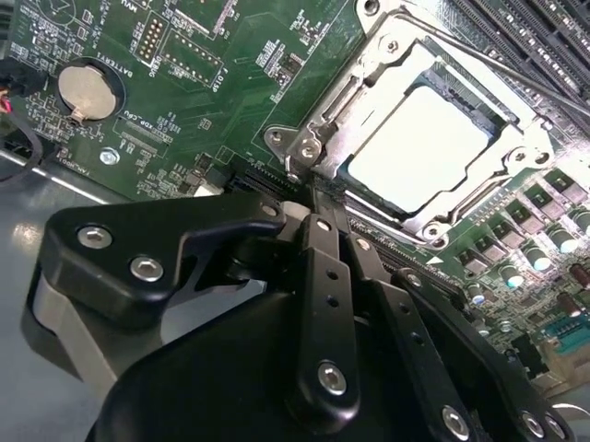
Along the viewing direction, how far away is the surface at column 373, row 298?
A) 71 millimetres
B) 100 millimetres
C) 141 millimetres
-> B
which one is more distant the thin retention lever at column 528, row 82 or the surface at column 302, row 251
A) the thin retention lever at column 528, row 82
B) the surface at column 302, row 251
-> A
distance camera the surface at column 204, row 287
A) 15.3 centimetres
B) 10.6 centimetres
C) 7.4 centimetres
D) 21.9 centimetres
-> B
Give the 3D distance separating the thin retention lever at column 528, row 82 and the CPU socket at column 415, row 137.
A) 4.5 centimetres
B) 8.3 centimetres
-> A
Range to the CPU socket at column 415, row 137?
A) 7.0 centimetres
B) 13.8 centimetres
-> B
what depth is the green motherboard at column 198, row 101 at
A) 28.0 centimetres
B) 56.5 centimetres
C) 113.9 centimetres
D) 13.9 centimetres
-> D
